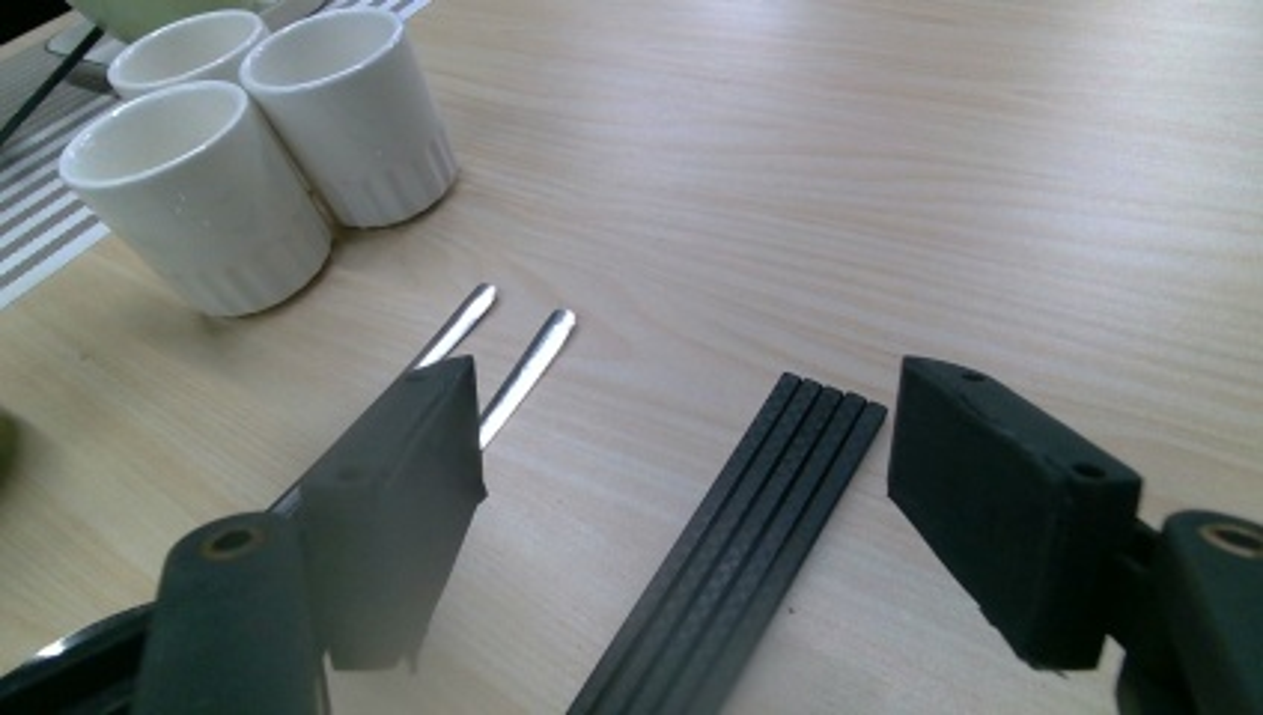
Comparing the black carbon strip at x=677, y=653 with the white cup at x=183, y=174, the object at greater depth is the white cup.
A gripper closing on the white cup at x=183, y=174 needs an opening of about 62 millimeters.
